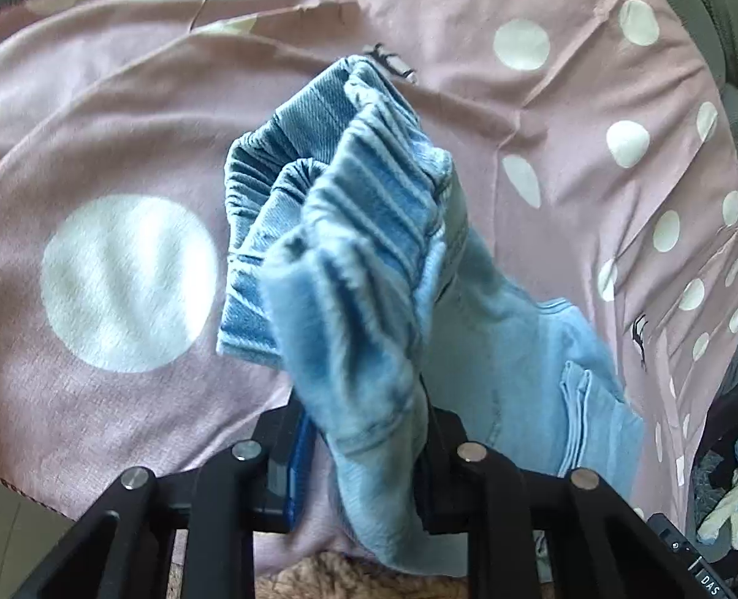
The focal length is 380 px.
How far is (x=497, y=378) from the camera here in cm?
20.1

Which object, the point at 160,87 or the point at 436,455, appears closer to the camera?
the point at 436,455

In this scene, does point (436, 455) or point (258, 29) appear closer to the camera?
point (436, 455)

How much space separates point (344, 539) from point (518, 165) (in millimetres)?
396

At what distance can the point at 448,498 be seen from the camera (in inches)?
2.73

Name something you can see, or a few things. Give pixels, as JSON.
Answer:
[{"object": "light-blue denim pants", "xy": [358, 277]}]

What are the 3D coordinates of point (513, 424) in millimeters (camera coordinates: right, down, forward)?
(85, 74, 200)

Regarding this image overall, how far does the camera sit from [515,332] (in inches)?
8.97

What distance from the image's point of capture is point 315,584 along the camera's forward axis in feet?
0.374

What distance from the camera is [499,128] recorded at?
1.169 feet

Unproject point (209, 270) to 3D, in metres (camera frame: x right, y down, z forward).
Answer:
(-0.061, -0.011, 0.134)

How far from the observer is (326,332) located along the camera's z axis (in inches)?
2.58

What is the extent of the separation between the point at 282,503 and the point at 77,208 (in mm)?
121

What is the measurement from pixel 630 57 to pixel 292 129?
19.41 inches

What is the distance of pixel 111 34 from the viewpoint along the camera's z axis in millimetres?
136

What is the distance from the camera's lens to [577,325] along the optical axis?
27.4 cm

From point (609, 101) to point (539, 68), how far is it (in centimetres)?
11.2

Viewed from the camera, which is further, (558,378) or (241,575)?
(558,378)
